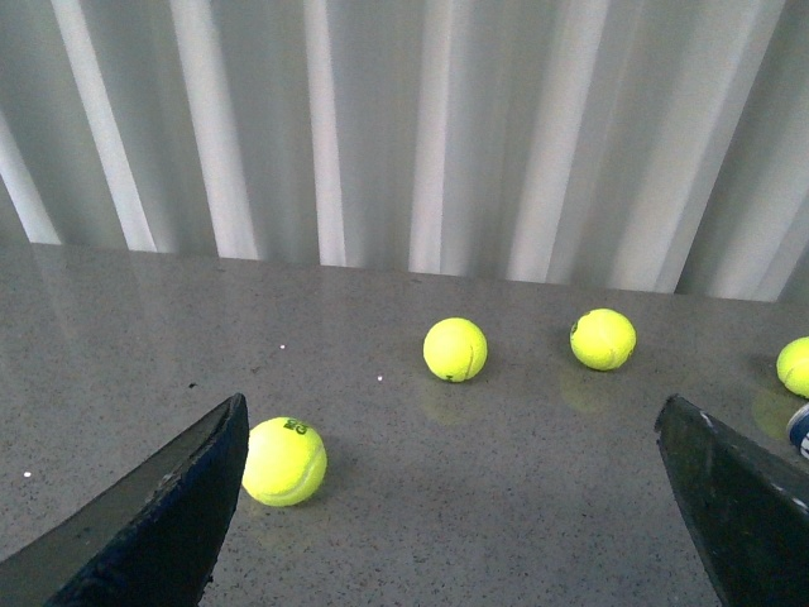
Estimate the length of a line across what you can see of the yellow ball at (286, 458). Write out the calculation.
Real span: about 6.4 cm
Endpoints: (279, 507), (293, 419)
Span in pixels = sqrt((293 - 279)^2 + (507 - 419)^2) = 89 px
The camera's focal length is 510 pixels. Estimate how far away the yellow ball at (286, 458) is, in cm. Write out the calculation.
Depth = focal length * real span / span in pixels = 510 * 6.4 / 89 = 36.7 cm
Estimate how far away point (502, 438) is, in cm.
47.2
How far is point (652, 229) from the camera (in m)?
0.686
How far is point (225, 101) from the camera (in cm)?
62.6
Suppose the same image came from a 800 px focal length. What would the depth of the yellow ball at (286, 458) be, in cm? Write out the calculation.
Depth = focal length * real span / span in pixels = 800 * 6.4 / 89 = 57.5 cm
